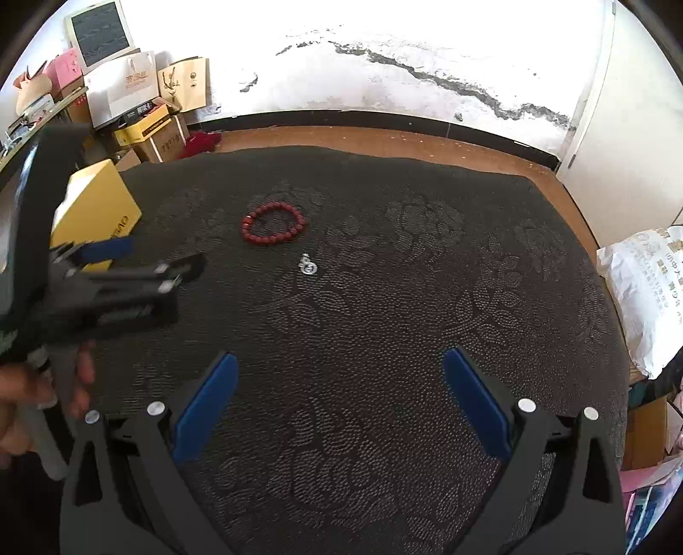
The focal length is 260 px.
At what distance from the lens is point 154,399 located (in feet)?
0.548

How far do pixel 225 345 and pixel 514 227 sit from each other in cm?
34.4

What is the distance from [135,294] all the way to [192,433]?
0.238 feet

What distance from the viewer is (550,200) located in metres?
1.032

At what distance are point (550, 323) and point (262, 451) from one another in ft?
0.934

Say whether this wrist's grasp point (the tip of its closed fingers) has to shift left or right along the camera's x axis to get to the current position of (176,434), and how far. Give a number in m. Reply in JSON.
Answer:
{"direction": "left", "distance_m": 0.051}

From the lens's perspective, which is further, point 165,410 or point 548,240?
point 548,240

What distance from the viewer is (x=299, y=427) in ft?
0.540

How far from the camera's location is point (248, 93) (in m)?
1.184

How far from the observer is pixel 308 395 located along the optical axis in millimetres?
178

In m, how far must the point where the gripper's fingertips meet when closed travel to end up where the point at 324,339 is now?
0.075

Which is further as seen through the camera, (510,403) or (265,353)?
(265,353)

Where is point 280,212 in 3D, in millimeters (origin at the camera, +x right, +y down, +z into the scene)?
(-71, -77, 284)

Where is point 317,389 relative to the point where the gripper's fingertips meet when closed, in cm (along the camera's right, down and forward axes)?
(-2.0, 4.4, 5.1)

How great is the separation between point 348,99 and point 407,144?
41.9 centimetres

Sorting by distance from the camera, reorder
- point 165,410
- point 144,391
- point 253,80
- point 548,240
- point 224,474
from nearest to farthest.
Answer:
1. point 165,410
2. point 224,474
3. point 144,391
4. point 548,240
5. point 253,80

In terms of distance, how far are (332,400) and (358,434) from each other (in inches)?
1.26

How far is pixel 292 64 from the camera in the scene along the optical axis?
103.1cm

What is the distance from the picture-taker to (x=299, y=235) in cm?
26.3

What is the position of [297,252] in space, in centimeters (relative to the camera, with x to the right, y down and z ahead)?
(-4.4, -2.7, 25.0)

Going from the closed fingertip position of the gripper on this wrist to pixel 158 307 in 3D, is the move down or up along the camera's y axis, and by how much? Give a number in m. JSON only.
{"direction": "up", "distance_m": 0.023}

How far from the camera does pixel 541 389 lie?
0.167 metres

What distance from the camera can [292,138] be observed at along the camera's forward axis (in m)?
1.273

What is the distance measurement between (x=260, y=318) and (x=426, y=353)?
139 mm

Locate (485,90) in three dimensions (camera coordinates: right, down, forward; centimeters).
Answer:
(77.5, -102.9, 97.8)

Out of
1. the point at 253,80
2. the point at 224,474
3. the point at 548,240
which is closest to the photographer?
the point at 224,474

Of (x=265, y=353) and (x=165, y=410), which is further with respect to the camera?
(x=265, y=353)
